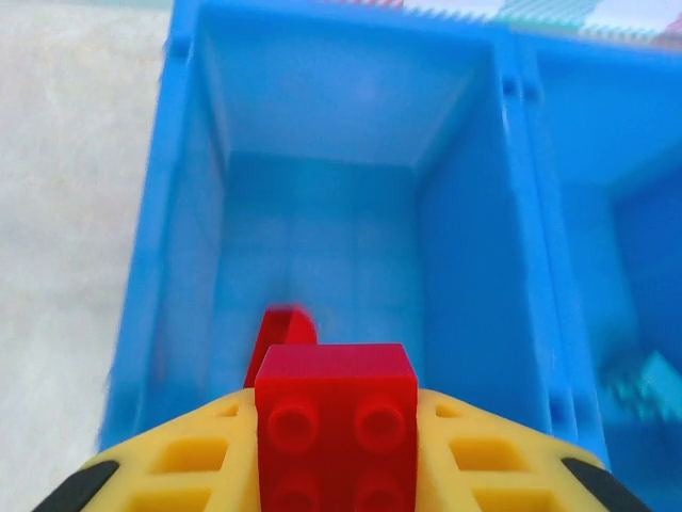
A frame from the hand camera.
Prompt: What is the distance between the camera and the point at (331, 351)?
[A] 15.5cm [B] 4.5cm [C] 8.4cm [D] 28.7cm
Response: C

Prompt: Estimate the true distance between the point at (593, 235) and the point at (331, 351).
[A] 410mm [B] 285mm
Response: B

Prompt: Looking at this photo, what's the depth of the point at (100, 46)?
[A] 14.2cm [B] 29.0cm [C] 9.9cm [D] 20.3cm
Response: B

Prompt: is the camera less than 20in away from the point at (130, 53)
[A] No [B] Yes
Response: B

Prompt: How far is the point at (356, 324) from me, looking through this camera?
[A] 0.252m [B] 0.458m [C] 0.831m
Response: A

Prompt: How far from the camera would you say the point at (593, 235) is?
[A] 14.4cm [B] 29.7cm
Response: B

